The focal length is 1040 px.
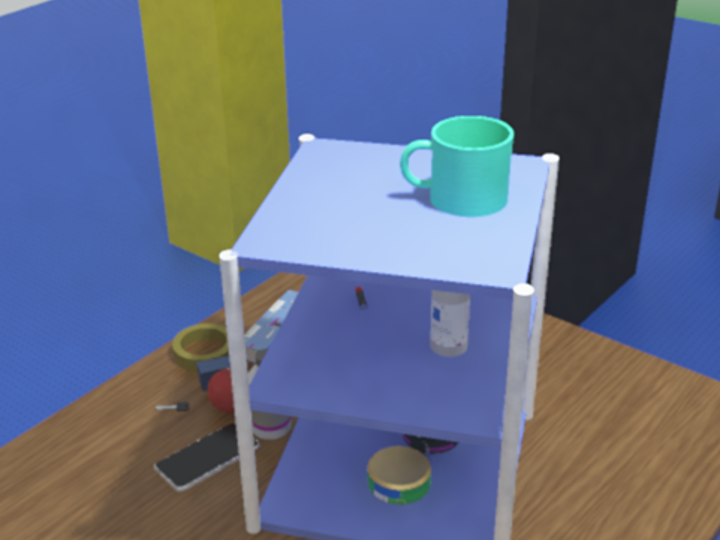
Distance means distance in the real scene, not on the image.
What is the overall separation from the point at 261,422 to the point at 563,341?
531 millimetres

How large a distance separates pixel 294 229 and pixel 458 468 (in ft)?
1.506

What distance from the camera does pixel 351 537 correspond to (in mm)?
1335

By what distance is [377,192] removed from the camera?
49.90 inches

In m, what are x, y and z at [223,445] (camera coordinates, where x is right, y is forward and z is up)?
(-0.197, 1.496, -0.254)

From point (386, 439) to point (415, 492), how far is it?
13.7 cm

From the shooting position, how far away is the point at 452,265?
1.121 metres

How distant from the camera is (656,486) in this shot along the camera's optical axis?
1433 millimetres

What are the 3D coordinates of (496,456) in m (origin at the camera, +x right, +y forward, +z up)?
(0.190, 1.464, -0.261)

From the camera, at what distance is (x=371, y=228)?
1.193 meters

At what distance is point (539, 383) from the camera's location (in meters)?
1.626

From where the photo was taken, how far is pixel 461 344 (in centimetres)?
131.9

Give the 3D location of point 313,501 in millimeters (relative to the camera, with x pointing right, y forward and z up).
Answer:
(-62, 1390, -311)

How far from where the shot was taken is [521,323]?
1.091 meters

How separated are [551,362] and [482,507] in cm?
36.4

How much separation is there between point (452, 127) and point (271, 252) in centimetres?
27.0

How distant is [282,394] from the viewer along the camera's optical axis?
1261 mm
